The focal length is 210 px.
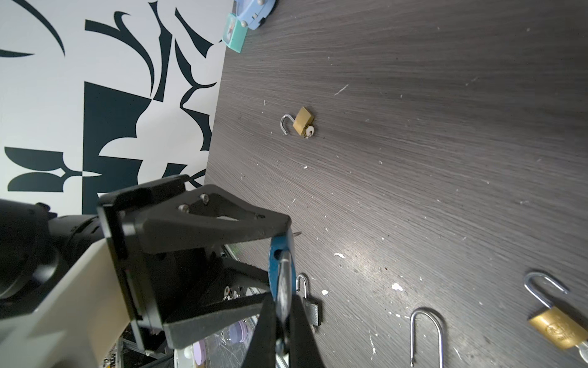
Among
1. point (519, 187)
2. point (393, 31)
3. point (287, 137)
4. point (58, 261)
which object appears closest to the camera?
point (58, 261)

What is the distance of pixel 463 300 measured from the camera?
0.197 m

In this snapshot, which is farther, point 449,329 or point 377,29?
point 377,29

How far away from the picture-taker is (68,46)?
429 mm

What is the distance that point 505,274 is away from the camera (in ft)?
0.587

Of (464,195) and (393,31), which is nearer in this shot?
(464,195)

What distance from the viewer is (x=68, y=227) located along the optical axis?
148 millimetres

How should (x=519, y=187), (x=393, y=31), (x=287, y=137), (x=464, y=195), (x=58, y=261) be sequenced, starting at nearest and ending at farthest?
(x=58, y=261) → (x=519, y=187) → (x=464, y=195) → (x=393, y=31) → (x=287, y=137)

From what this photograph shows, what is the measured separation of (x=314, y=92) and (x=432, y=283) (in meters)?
0.278

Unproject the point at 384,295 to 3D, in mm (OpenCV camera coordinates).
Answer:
(104, 121, 246)

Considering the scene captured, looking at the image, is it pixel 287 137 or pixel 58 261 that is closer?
pixel 58 261

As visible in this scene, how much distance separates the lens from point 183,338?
0.389 feet

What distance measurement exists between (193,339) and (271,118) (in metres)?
0.357

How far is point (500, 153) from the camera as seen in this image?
0.184 metres

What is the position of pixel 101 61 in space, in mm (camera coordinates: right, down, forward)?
(-453, -270, 470)

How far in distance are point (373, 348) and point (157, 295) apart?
252mm

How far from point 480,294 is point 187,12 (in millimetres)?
766

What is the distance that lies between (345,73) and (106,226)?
0.302 m

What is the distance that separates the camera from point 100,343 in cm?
9.7

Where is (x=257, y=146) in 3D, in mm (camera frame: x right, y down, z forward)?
(-79, -73, 442)

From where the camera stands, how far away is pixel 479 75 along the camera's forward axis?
0.196m

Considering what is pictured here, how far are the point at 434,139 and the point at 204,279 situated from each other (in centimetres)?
24.1

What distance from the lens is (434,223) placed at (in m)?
0.214
